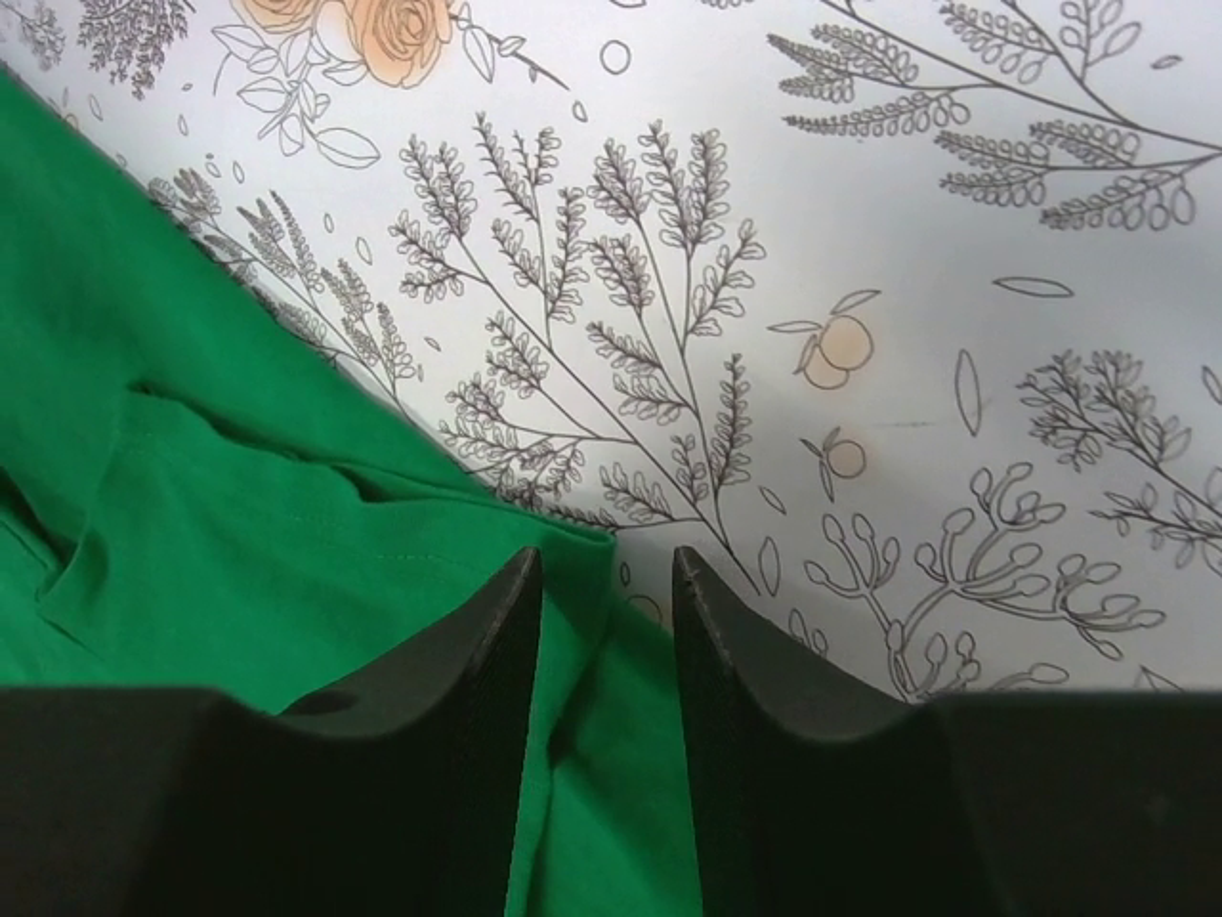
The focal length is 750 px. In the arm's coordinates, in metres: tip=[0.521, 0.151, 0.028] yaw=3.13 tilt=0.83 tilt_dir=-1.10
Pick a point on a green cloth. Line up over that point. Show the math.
Green cloth: at (210, 535)
Where the gripper would land: (628, 550)
Error right in the picture: about -0.127 m
Error up in the picture: about -0.010 m
Picture right, in the arm's axes = (cos(yaw), sin(yaw)) = (cos(3.13), sin(3.13)) = (-1.000, 0.012)
Picture up, in the arm's axes = (-sin(yaw), cos(yaw)) = (-0.012, -1.000)
Move = error right * picture right + error up * picture up = -0.127 * (-1.000, 0.012) + (-0.010) * (-0.012, -1.000) = (0.127, 0.008) m
Target = tip + move = (0.521, 0.151) + (0.127, 0.008) = (0.648, 0.159) m
Length of the move = sqrt(0.127^2 + 0.008^2) = 0.127 m
Lined up before moving (within 0.02 m)? 0.127 >= 0.02, so no
